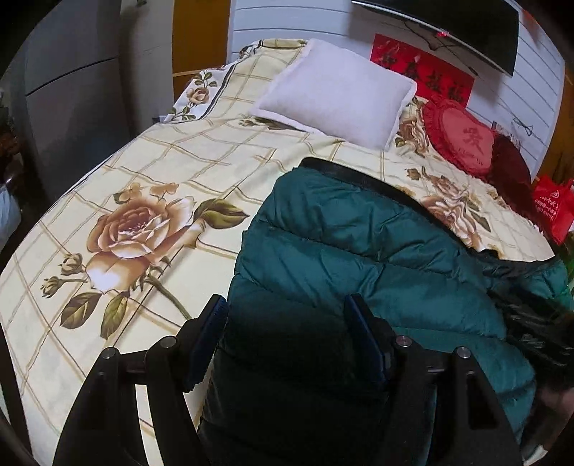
How much larger is the depth of the bed seen at (161, 161) than that of the point at (254, 263)? Give it in m. approximately 0.211 metres
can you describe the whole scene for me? a dark green puffer jacket is spread out on a bed with a cream, rose-patterned cover, and black gripper fingers reach in from the bottom and right edges. a pale pillow sits behind it, with some red items further back on the right. there's a dark screen up on the wall at the top and a tall grey piece at the left.
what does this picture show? black grippers are reaching toward a dark green quilted jacket lying on a bed with a floral cover.
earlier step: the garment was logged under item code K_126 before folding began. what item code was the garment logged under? it was logged under K_126.
